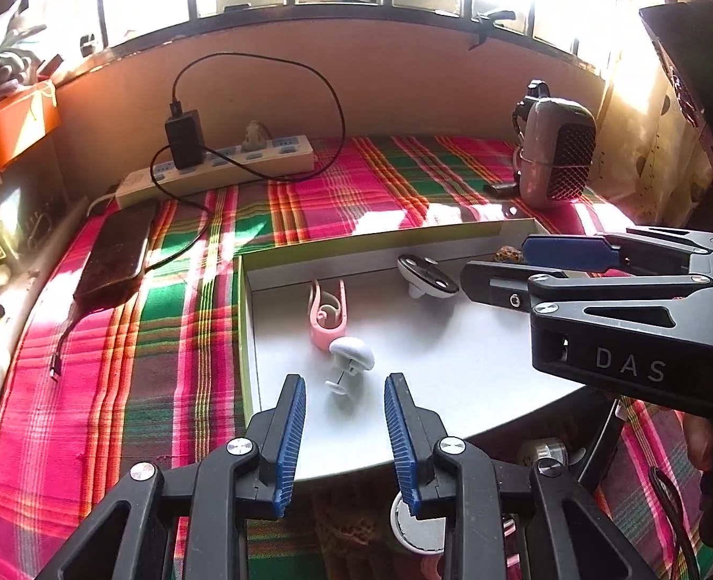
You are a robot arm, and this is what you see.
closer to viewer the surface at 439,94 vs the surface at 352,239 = surface at 352,239
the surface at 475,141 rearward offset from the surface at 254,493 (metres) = 0.432
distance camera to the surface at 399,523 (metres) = 0.100
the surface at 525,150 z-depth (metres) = 0.303
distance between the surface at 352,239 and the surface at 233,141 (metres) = 0.331
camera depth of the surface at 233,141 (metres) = 0.426
